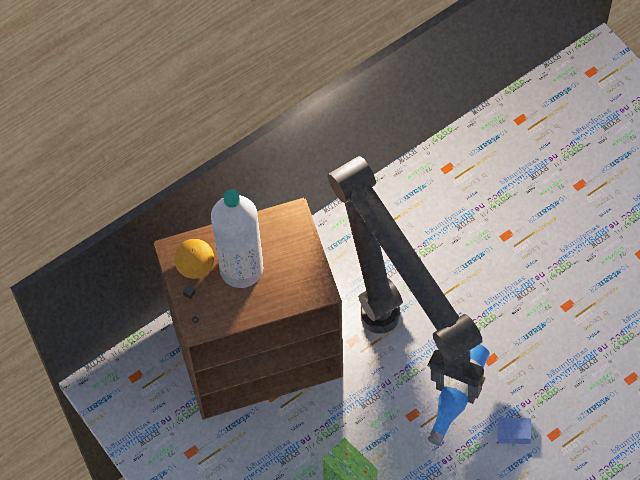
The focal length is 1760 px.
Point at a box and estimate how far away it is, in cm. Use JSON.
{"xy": [514, 430], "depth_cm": 378.1}
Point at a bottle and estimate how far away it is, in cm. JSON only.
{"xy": [454, 398], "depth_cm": 368.2}
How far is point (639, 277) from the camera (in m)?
3.967
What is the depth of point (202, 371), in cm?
373.7
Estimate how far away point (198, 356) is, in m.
3.606
